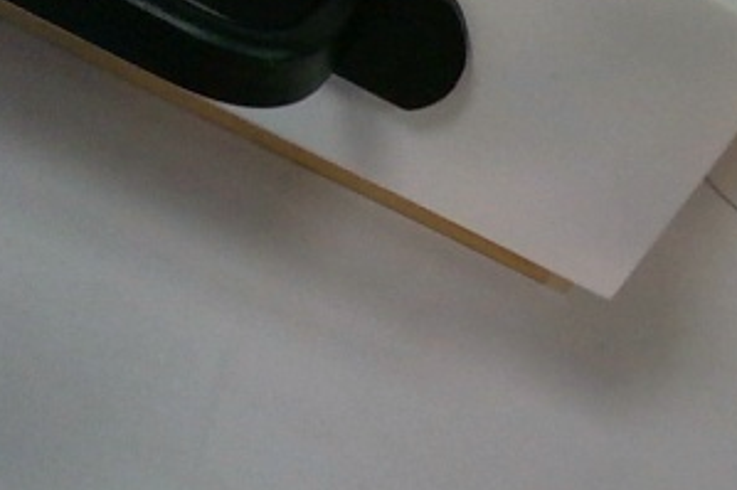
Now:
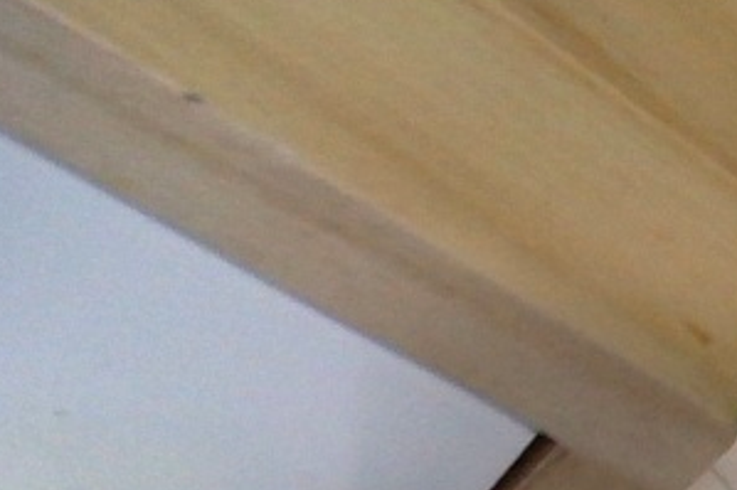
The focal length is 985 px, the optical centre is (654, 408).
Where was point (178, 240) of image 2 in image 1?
out of view
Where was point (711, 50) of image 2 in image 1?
out of view
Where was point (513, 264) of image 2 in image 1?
out of view
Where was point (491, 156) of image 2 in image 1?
out of view
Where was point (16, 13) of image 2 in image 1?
out of view
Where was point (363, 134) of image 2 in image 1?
out of view
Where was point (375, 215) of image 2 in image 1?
out of view
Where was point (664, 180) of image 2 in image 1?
out of view
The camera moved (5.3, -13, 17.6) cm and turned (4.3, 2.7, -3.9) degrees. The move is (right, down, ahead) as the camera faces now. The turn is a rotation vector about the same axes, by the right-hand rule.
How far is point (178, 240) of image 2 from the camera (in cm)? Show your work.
In image 1: out of view, so can't triangulate
Estimated depth ~ 7.3 cm
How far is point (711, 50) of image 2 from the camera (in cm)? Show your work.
In image 1: out of view, so can't triangulate
Estimated depth ~ 11.3 cm
